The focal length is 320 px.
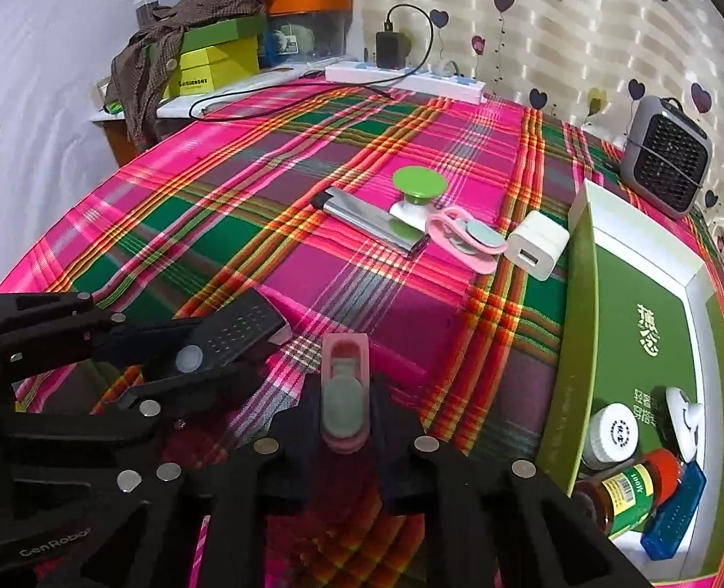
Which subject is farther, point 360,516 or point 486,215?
point 486,215

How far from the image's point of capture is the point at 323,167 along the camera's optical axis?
243 mm

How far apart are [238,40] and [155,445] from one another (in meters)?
0.673

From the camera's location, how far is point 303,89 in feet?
1.353

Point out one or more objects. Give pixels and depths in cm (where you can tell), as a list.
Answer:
- power strip (408, 82): 40.2 cm
- white jar (612, 430)
- silver bar (374, 223): 18.3 cm
- green-topped knob (418, 187): 17.6 cm
- tray (582, 287): 13.9 cm
- white knob (691, 419)

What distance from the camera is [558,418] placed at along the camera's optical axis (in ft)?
0.349

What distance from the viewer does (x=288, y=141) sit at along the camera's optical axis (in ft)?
0.919

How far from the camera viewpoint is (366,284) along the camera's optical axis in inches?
6.54

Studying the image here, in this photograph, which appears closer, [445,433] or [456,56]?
[445,433]

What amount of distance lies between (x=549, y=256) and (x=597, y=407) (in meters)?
0.086

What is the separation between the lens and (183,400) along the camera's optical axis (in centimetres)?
9.1

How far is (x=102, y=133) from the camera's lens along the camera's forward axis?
2.264 feet

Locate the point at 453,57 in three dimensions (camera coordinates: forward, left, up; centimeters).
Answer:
(54.5, -21.2, 52.7)

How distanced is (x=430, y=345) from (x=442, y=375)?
0.052 feet

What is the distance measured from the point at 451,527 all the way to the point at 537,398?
0.327ft

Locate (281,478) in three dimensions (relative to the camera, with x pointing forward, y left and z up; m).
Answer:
(0.067, 0.019, -0.045)

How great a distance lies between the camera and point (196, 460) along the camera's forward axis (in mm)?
106

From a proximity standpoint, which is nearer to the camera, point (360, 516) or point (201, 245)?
point (360, 516)
